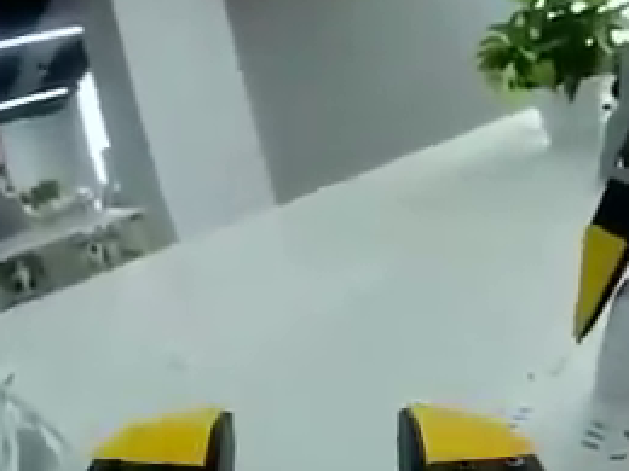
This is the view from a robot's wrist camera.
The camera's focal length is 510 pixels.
From the lens, the point at <240, 339> is about 0.47 meters away.
Between the point at <32, 143> and the point at <221, 269>, the object deeper in the scene is the point at <32, 143>.
The point at <349, 66> and the point at <315, 37> are 0.33 meters apart.
A string stretched from the point at <185, 39> to the point at <32, 143> would measure 3.12 meters.
When the point at <281, 37> and the point at <185, 39> are compared by distance to the camera, the closer is the point at <185, 39>.
From the look of it, the point at <349, 66> is 3.00 meters from the camera.
The photo places the point at <315, 37> at a depth of 3.10 meters.
